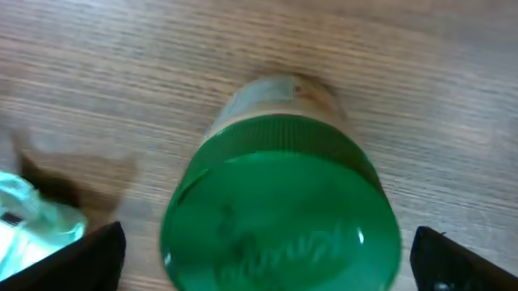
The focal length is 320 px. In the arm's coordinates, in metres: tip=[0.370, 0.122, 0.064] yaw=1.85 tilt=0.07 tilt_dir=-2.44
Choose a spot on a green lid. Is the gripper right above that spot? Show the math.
Green lid: at (280, 223)
Where the gripper would land: (267, 240)
Offset right in the image ≈ 0.004 m
Offset up in the image ≈ 0.019 m
Image right, in the arm's axes = (cos(yaw), sin(yaw)) = (cos(1.85), sin(1.85)) = (-0.276, 0.961)
Image up, in the arm's axes = (-sin(yaw), cos(yaw)) = (-0.961, -0.276)
Move = offset right × image right + offset up × image up = 0.004 × (-0.276, 0.961) + 0.019 × (-0.961, -0.276) = (-0.019, -0.001) m
New position = tip + move = (0.370, 0.122) + (-0.019, -0.001) = (0.351, 0.121) m
Length of the move = √((-0.019)² + (-0.001)²) = 0.019 m
Lined up (within 0.02 m)? 0.019 < 0.02, so yes
